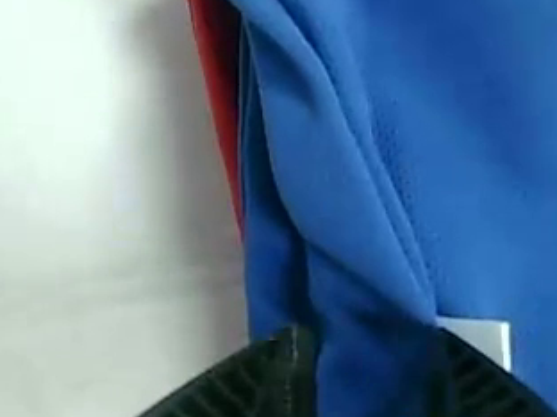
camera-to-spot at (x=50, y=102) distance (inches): 7.3
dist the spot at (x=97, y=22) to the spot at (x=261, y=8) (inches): 2.7
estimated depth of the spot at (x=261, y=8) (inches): 5.1
